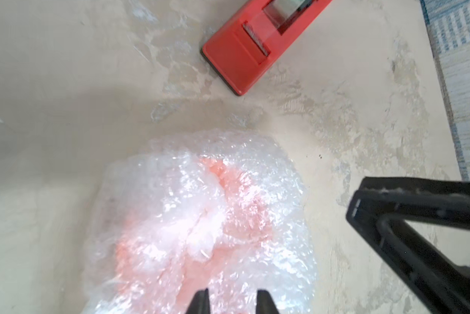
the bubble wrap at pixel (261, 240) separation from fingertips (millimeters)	96
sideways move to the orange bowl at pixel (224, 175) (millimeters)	9 to the left
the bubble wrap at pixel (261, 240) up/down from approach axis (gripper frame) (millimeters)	60 down
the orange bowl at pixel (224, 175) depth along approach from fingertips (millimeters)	91
